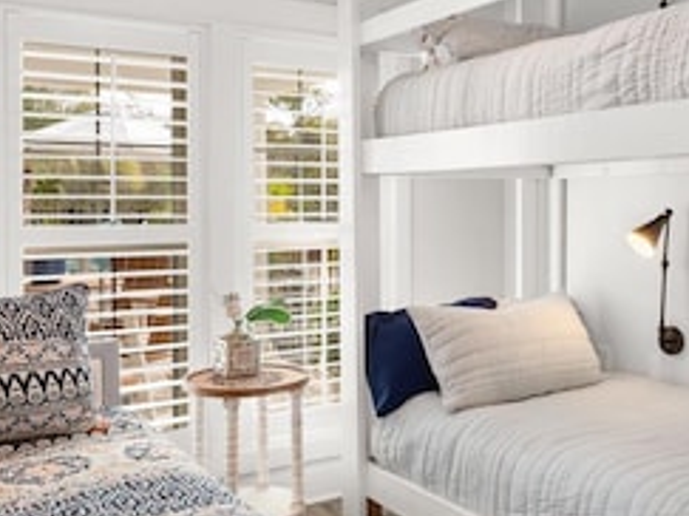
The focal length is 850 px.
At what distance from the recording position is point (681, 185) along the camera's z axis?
309 cm

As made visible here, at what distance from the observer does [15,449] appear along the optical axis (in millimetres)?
2313

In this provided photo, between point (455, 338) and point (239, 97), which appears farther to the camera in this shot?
point (239, 97)

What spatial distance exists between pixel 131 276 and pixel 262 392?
0.81 metres

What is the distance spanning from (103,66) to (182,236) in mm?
696

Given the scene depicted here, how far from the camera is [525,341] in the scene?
2.99 metres

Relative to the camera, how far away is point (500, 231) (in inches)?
160

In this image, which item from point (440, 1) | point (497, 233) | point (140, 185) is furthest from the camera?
point (497, 233)

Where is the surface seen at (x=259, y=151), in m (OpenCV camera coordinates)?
(-0.33, -0.44, 3.56)

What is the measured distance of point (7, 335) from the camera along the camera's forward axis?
2376mm

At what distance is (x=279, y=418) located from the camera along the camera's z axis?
3.65 m

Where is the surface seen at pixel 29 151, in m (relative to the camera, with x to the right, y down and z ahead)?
(-1.09, -0.38, 3.15)

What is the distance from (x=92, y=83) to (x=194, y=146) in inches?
17.0

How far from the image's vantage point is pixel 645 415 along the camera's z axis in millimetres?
2618

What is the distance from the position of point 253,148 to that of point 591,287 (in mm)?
1533

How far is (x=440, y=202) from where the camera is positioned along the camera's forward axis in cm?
390

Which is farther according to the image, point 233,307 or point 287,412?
point 287,412

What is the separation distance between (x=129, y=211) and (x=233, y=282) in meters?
0.48

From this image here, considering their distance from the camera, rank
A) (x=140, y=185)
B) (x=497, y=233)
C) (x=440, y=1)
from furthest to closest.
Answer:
1. (x=497, y=233)
2. (x=140, y=185)
3. (x=440, y=1)

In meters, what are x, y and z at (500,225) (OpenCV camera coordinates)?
(0.77, -0.16, 4.07)

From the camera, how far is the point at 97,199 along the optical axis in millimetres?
3255

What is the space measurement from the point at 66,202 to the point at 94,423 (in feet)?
3.52

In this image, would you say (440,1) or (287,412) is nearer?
(440,1)
